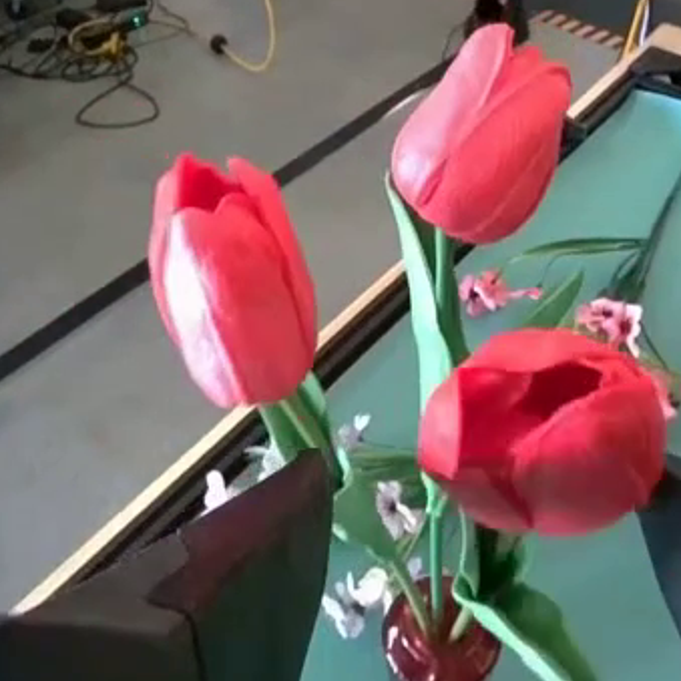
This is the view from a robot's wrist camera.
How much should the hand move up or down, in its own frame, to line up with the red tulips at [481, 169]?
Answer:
4.7 cm up
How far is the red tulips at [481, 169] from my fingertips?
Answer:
6.9 cm
